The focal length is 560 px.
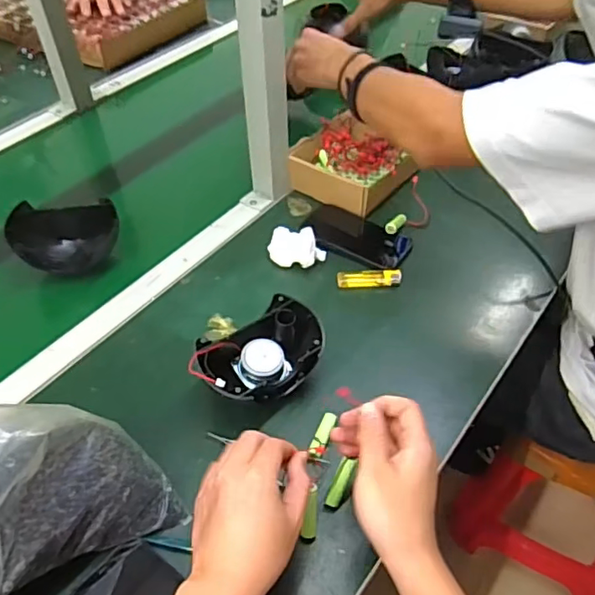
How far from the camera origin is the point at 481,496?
1067 millimetres

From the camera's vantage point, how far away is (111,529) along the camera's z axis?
0.47 meters

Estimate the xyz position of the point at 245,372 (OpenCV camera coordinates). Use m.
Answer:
(-0.054, 0.080, 0.587)

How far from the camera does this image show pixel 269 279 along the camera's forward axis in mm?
722

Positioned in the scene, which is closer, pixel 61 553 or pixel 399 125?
pixel 61 553

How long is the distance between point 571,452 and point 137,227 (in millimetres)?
841

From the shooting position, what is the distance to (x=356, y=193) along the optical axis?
790 mm

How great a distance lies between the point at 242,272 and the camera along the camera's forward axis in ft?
2.39

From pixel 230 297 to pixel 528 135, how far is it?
0.37 m

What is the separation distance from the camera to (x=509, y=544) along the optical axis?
1.07 metres

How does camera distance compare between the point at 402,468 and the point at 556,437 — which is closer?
the point at 402,468

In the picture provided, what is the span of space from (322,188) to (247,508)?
51.9 cm

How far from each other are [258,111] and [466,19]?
435 mm

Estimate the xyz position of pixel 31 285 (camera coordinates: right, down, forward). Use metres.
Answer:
(-0.361, -0.014, 0.781)

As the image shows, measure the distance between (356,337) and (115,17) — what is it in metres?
0.87

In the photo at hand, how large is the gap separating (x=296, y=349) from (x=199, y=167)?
0.60 m

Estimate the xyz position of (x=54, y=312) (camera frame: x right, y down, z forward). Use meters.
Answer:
(-0.337, 0.023, 0.795)

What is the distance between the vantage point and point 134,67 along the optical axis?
113.1 centimetres

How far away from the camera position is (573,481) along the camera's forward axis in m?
0.90

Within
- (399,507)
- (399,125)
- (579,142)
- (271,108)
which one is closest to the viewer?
(399,507)

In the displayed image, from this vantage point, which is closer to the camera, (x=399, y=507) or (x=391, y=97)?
(x=399, y=507)

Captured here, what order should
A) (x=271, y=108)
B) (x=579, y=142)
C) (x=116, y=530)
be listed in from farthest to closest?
1. (x=271, y=108)
2. (x=579, y=142)
3. (x=116, y=530)

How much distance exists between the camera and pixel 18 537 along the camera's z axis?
1.388 feet
